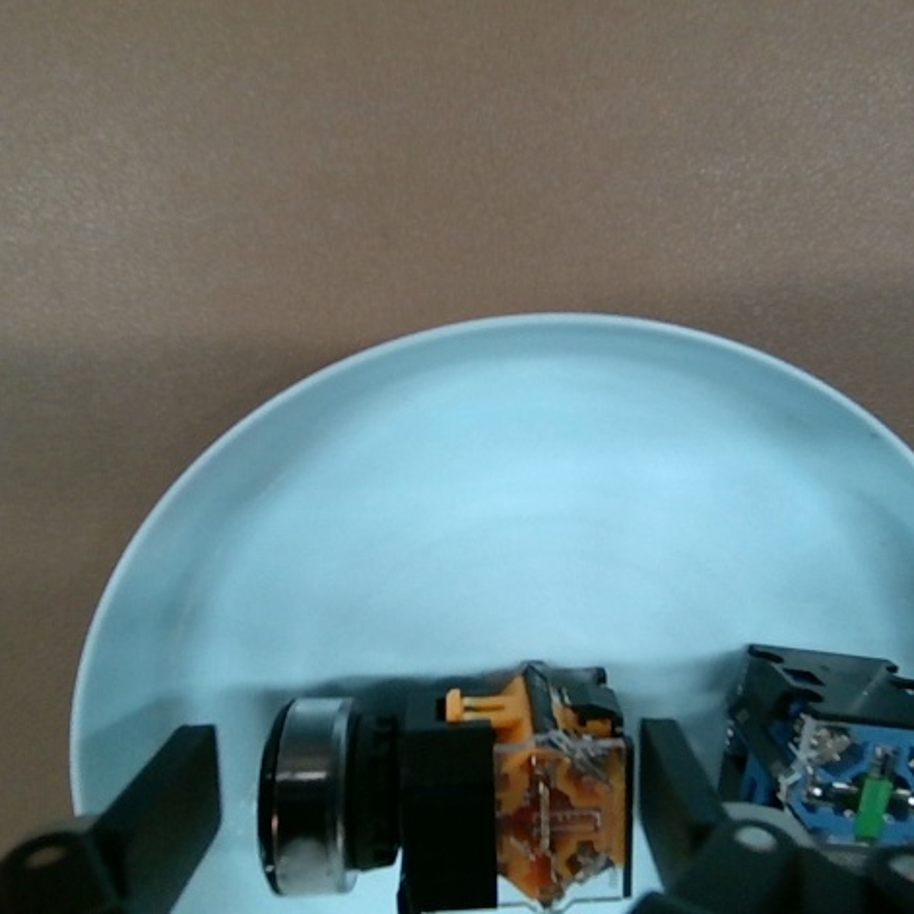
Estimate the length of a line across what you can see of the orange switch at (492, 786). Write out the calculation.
Physical span ≈ 6.6 cm
Opposite edges: (261, 786), (629, 786)
Span in pixels = 629 - 261 = 368 px
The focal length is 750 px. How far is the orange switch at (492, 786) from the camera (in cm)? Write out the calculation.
Depth = focal length * physical span / span in pixels = 750 * 6.6 / 368 = 13.5 cm
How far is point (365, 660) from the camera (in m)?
0.156
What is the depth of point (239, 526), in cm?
14.7
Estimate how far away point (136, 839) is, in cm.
11.6
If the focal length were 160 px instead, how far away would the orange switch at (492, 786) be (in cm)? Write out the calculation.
Depth = focal length * physical span / span in pixels = 160 * 6.6 / 368 = 2.9 cm
